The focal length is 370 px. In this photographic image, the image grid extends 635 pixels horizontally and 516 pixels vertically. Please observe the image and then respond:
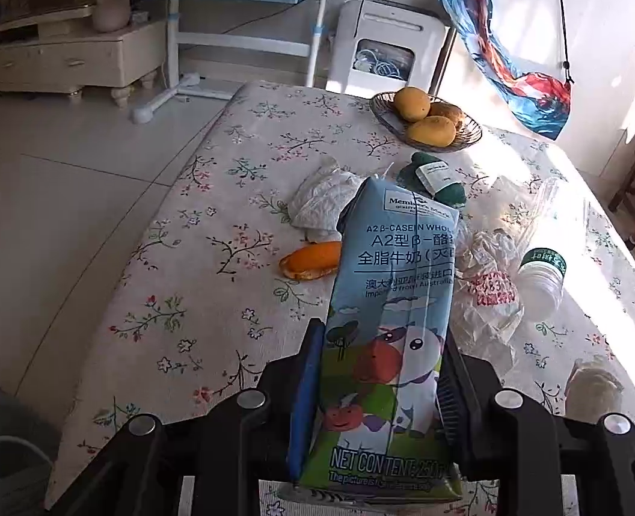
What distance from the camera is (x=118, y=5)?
0.995m

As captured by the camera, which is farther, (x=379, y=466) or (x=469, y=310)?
(x=469, y=310)

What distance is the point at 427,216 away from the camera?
128 millimetres

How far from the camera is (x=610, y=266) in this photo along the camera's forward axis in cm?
30.0

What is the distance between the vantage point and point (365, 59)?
1.114m

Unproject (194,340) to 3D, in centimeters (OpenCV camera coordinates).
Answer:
(-7.6, 5.0, 21.4)

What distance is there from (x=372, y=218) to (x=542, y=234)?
203mm

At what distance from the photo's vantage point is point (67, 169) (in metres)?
0.965

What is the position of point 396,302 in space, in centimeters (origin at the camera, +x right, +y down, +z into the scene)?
(2.3, 1.3, 10.6)

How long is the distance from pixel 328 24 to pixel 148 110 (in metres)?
0.710

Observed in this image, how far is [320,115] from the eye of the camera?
42.5 centimetres

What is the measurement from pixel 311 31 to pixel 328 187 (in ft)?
3.742

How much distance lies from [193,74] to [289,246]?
1459 mm

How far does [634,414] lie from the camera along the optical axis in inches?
7.31

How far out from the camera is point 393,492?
0.075 m

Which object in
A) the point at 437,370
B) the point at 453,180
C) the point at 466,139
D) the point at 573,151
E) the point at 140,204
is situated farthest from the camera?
the point at 573,151

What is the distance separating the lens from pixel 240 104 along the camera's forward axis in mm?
416

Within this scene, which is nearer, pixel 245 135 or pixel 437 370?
pixel 437 370

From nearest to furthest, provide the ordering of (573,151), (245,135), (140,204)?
(245,135)
(140,204)
(573,151)

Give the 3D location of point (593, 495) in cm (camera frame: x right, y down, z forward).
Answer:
(5.3, 5.1, 4.8)

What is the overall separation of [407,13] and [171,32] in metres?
0.881

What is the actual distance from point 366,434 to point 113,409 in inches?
6.29

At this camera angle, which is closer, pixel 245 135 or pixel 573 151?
pixel 245 135
